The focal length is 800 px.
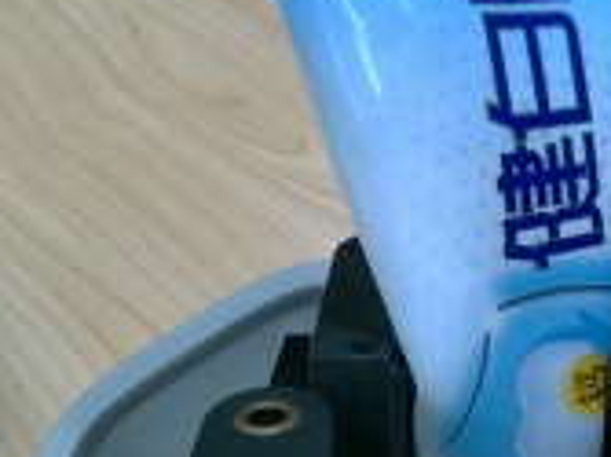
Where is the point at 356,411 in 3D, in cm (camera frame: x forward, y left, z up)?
(7.5, -0.5, -1.7)

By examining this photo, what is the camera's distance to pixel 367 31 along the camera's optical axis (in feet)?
0.22

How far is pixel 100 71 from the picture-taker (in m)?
0.39

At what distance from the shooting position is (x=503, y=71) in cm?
6.7

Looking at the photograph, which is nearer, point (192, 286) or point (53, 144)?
point (192, 286)

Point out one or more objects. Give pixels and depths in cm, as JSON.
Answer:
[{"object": "small yellow badge", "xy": [590, 378], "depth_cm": 7.4}]

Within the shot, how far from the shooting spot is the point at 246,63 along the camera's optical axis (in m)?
0.37

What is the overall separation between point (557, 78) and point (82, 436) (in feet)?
0.35

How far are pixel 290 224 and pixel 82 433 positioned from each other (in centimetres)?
17.6

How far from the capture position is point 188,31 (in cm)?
39.5

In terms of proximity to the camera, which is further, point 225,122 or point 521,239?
point 225,122

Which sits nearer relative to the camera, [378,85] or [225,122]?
[378,85]

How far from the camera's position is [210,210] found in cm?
32.3

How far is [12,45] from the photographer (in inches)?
16.18

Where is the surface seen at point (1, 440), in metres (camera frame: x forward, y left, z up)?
(0.278, 0.099, -0.071)

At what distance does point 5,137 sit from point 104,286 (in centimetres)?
10.3

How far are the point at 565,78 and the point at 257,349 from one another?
0.335ft

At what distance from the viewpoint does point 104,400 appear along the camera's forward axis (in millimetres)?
144
